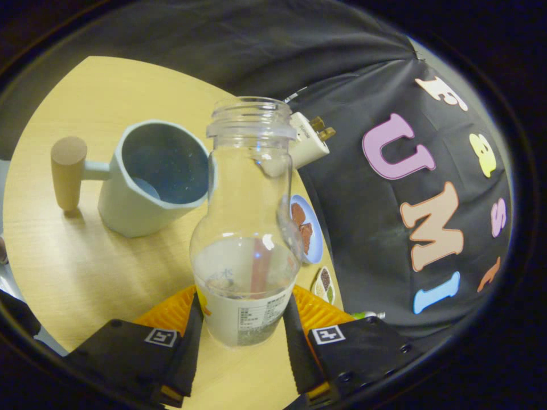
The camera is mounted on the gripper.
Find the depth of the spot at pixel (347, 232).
The spot at pixel (347, 232) sits about 0.776 m away.

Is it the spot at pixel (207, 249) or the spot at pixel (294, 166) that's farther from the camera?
The spot at pixel (294, 166) is further away.

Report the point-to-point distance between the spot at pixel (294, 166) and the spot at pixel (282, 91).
Best guess: 0.623 m.

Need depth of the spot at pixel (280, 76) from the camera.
About 0.644 m from the camera.

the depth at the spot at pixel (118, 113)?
Close to 0.191 m.

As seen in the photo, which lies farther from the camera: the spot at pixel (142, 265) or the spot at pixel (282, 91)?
I think the spot at pixel (282, 91).

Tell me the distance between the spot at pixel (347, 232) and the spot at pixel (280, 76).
Approximately 0.848 m.

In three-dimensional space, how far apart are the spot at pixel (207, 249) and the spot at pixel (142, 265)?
Best guess: 0.135 m.

